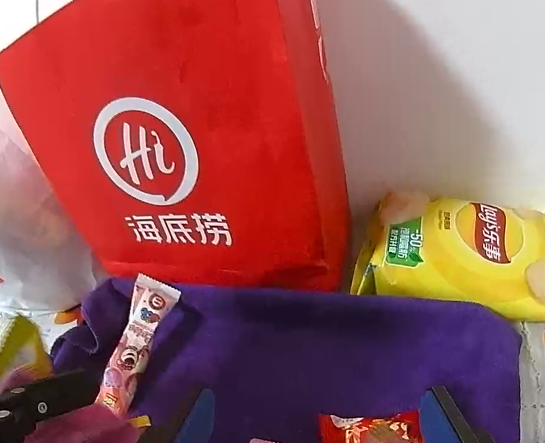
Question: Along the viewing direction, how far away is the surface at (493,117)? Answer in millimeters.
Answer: 255 millimetres

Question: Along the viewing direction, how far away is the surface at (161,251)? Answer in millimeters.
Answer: 291 millimetres

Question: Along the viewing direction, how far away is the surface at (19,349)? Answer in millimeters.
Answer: 169 millimetres

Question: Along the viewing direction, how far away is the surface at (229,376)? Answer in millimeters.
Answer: 253 millimetres

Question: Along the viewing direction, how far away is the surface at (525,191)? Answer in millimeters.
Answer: 282 millimetres

